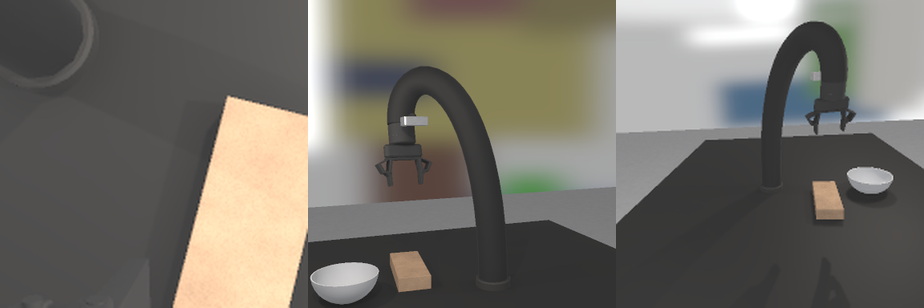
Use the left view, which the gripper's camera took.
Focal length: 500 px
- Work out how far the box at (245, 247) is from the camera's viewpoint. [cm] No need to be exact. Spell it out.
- thirty-six centimetres
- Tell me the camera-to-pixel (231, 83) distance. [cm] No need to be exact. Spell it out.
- forty-one centimetres
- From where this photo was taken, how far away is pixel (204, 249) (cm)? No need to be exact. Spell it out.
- thirty-seven centimetres
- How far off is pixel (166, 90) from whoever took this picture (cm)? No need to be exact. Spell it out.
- forty-two centimetres
